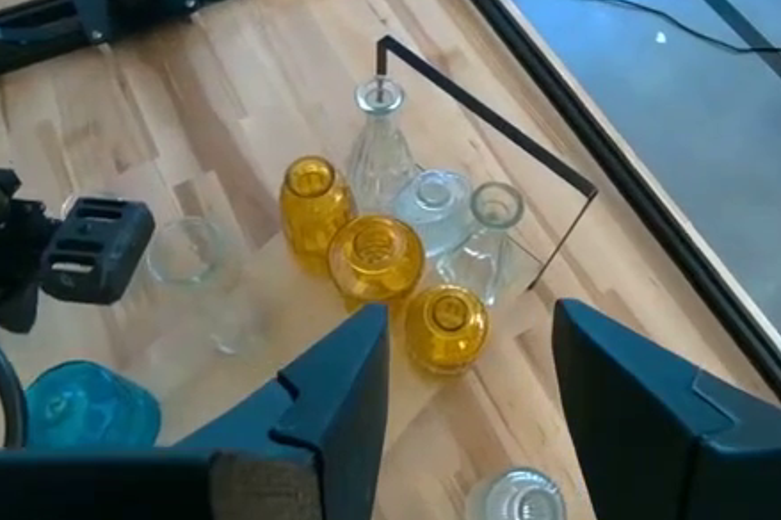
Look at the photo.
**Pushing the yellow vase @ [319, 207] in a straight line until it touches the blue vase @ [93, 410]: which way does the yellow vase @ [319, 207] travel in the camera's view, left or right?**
left

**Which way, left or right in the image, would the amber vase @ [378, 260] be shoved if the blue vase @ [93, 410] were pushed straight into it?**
right

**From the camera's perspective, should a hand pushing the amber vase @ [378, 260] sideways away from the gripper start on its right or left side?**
right

